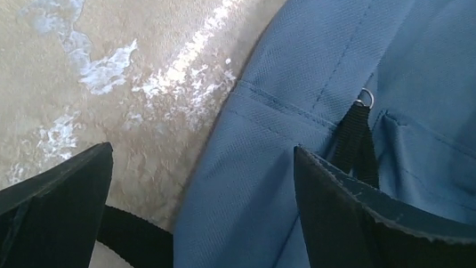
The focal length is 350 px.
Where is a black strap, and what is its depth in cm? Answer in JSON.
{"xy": [137, 239], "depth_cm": 16.9}
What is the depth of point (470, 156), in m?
0.180
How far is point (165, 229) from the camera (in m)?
0.173
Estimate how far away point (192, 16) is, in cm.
18.1
